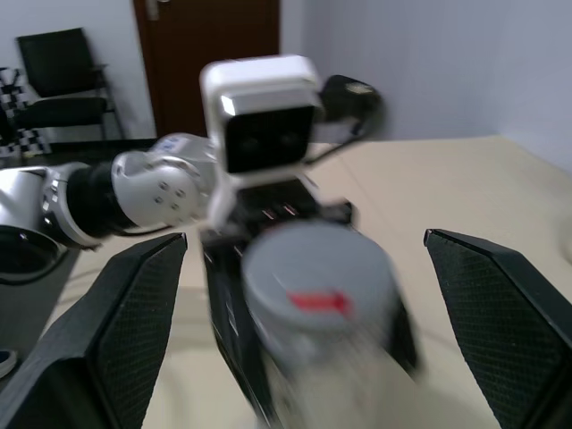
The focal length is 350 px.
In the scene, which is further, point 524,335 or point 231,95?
point 231,95

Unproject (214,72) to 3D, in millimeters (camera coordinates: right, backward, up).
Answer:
(-27, -143, 57)

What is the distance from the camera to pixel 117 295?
0.07 meters

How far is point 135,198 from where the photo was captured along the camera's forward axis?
0.851 ft

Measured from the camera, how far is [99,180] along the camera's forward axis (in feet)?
0.86

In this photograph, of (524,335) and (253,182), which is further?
(253,182)

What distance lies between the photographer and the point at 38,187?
0.899 ft

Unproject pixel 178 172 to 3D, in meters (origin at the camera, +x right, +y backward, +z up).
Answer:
(-0.074, -0.256, 0.029)

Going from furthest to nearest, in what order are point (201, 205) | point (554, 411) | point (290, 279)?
1. point (201, 205)
2. point (290, 279)
3. point (554, 411)

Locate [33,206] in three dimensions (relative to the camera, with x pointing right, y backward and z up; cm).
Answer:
(-18.9, -26.7, 0.6)

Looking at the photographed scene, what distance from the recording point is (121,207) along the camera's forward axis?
0.26 metres

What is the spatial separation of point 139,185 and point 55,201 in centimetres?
6.7

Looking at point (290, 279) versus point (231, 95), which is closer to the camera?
point (290, 279)

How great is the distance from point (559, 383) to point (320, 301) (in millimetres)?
48

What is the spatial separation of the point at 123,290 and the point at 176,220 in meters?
0.21

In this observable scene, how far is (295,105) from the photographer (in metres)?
0.14

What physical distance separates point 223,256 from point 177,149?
0.477ft

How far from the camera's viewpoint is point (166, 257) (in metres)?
0.09

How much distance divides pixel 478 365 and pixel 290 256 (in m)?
0.05

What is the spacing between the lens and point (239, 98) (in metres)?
0.14

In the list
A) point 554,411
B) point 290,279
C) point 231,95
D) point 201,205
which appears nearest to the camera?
point 554,411

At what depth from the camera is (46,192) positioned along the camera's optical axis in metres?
0.27

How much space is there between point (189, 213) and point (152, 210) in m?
0.03
